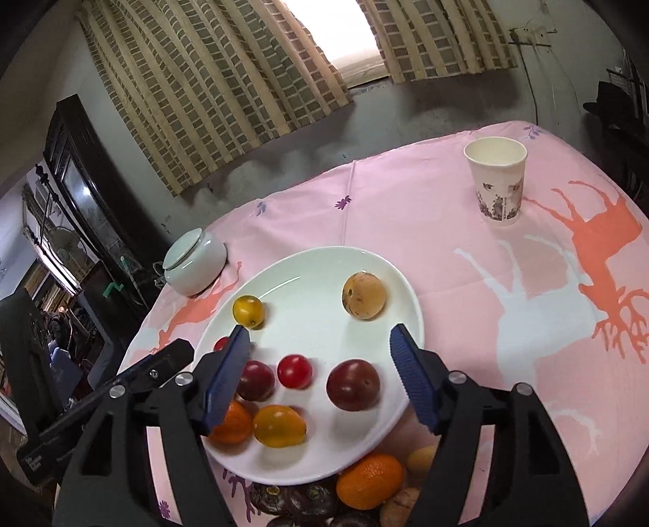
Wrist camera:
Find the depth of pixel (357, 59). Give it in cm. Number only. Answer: 66.0
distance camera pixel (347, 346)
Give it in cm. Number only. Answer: 22.2
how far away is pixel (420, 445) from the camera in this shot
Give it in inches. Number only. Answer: 5.3
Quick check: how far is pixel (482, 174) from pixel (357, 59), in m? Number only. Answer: 0.793
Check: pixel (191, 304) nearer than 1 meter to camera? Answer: Yes
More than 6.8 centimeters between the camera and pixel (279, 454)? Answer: Yes
